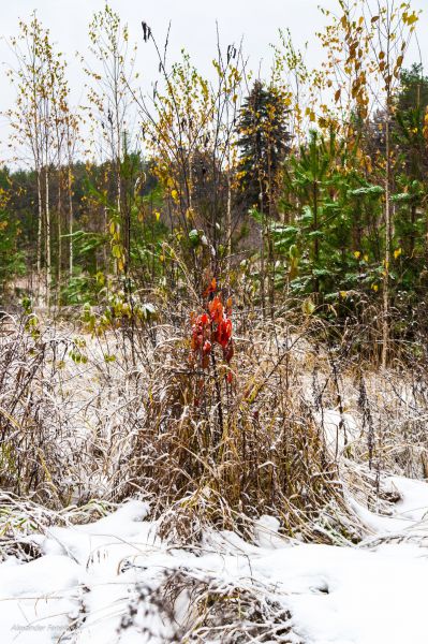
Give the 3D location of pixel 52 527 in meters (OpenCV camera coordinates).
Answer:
(-0.64, 0.81, 1.96)

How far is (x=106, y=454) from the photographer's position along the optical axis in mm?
2488

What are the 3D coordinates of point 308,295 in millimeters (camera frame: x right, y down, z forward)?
(1115, -311, 5871)

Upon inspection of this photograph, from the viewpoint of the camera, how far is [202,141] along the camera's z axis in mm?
4102

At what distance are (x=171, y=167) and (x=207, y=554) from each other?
2956 mm

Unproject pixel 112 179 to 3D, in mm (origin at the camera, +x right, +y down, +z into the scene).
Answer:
(-2440, -3404, 11898)

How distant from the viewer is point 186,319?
10.3 feet

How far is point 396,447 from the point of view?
2584mm

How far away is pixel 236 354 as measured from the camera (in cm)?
264

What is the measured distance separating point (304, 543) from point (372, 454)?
915 millimetres

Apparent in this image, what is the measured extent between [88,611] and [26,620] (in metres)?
0.19

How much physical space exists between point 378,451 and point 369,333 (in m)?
2.27

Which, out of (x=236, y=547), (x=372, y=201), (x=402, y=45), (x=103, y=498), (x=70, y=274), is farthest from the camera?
(x=70, y=274)

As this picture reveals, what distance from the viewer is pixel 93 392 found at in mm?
3549

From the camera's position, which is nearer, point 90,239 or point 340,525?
point 340,525

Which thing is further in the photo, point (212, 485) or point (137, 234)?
point (137, 234)

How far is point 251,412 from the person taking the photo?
230 centimetres

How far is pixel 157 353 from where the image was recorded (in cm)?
282

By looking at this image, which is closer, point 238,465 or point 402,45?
point 238,465

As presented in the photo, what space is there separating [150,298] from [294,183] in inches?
99.6

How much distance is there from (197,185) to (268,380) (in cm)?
244

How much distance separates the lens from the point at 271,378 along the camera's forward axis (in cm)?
254

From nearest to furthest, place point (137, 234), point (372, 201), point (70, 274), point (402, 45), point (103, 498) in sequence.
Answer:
point (103, 498) < point (402, 45) < point (372, 201) < point (137, 234) < point (70, 274)
